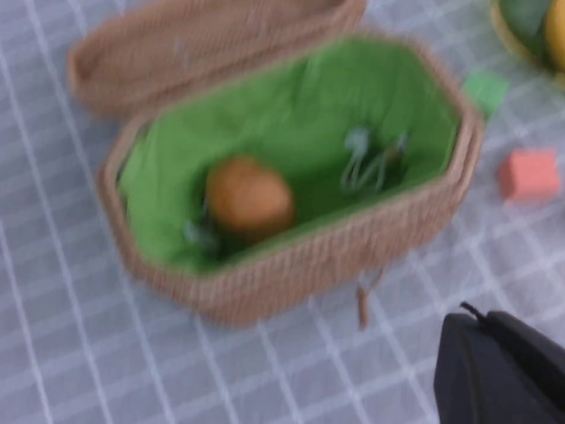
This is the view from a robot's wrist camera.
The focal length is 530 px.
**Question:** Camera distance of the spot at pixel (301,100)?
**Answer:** 44.0 cm

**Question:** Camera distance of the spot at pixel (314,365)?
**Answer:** 43.0 cm

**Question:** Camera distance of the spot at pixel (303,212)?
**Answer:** 47.1 cm

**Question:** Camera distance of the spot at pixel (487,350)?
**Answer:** 9.6 cm

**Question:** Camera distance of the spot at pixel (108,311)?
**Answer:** 45.1 cm

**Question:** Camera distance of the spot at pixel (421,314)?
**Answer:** 45.2 cm

